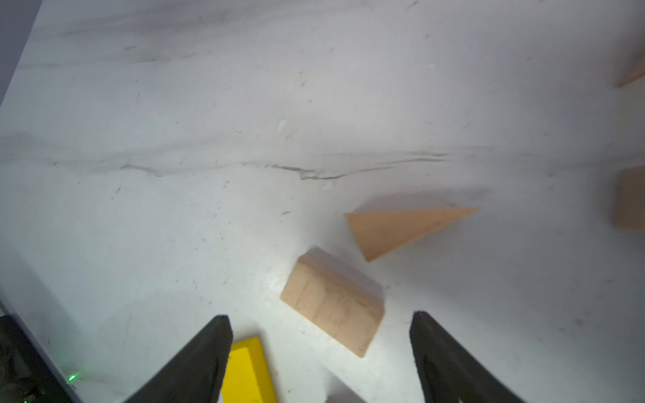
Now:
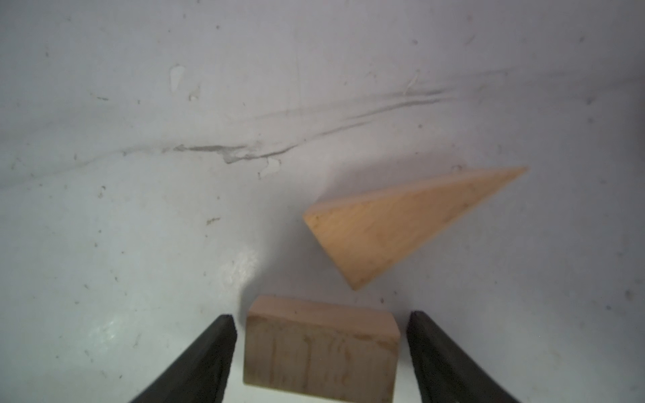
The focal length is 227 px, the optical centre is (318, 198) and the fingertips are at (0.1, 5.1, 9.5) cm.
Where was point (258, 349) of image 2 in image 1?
[296, 281]
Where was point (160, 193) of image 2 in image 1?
[259, 191]
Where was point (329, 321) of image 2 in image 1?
[343, 285]
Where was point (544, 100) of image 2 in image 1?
[517, 170]
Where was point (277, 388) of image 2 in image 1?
[298, 310]
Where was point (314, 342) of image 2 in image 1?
[330, 293]
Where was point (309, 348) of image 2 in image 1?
[326, 295]
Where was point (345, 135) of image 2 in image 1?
[377, 173]
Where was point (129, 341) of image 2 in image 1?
[221, 279]
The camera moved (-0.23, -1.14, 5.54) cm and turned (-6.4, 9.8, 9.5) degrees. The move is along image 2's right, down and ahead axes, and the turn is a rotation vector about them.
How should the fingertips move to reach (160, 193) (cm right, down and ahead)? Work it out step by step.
Same point in image 1: (259, 191)
Lens distortion: small
Without the rotation = (259, 191) rotated by (6.4, -9.8, -9.5) degrees = (212, 178)
Shift in x = 212 − 160 = 52 px
Pixels from centre = 212 − 318 = -106 px
Depth = (focal length × move right − pixels from centre × move ahead) / shift = (227 × (-0.23) − (-106) × 5.54) / 52 = (-52.21 − (-587.24)) / 52 = 535.03 / 52 = 10.3 cm
Right of the camera = (x − centre x) × depth / focal length = (160 − 318) × 10.3 / 227 = -7.2 cm
Down from the camera = (y − centre y) × depth / focal length = (193 − 198) × 10.3 / 227 = -0.2 cm
From the fingertips = (right, down, depth) − fingertips = (-7.2, -0.2, 10.3) − (0.1, 5.1, 9.5) = (-7.3, -5.3, 0.8) cm
Is that point where the fingertips would close? no
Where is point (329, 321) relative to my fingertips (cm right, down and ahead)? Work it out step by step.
Same point in image 1: (343, 285)
Lens distortion: small
Without the rotation = (343, 285) rotated by (6.4, -9.8, -9.5) degrees = (315, 255)
Shift in y = 255 − 321 = -66 px
Pixels from centre = 255 − 198 = 57 px
Depth = (focal length × move down − pixels from centre × move ahead) / shift = (227 × (-1.14) − 57 × 5.54) / (-66) = (-258.78 − 315.78) / (-66) = -574.56 / (-66) = 8.7 cm
Right of the camera ≈ 0.4 cm
Down from the camera ≈ 4.5 cm
From the fingertips = (right, down, depth) − fingertips = (0.4, 4.5, 8.7) − (0.1, 5.1, 9.5) = (0.3, -0.6, -0.8) cm
Is that point where the fingertips would close? yes
